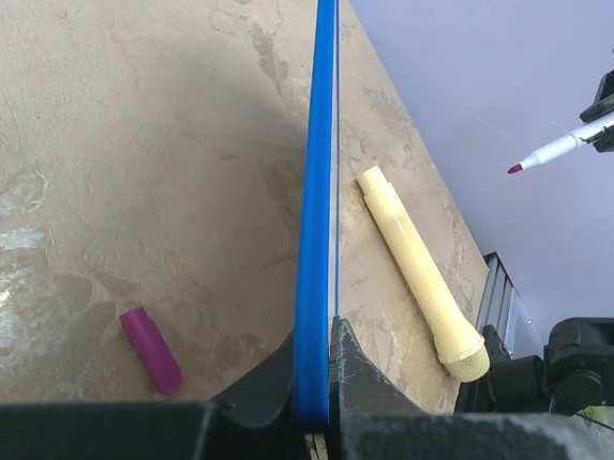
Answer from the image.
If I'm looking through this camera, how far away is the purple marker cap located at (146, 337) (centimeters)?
About 18.9 centimeters
